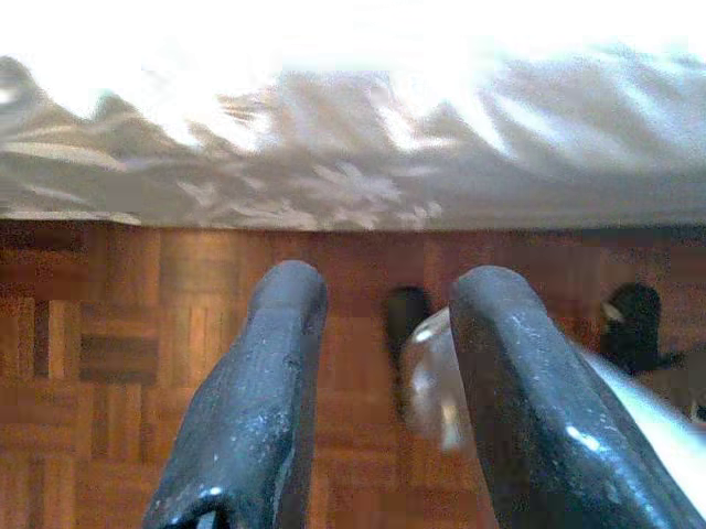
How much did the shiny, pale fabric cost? Can't tell from the photo.
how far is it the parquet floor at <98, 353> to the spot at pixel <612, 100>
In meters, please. 0.785m
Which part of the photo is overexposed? Mainly the top edge.
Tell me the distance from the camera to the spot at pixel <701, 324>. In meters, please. 0.639m
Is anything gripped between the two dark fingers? No, nothing appears to be gripped.
